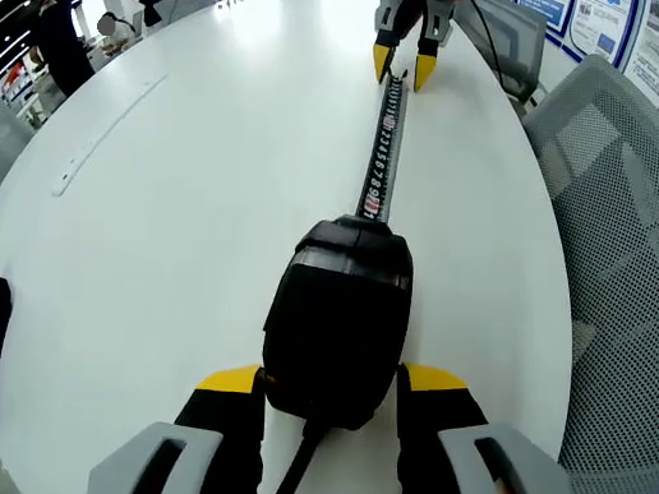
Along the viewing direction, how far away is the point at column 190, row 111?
27.7 centimeters.

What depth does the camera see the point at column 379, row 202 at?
19.2 centimeters.

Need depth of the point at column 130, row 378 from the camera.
13.6 centimeters.

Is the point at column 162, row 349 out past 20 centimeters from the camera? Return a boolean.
False

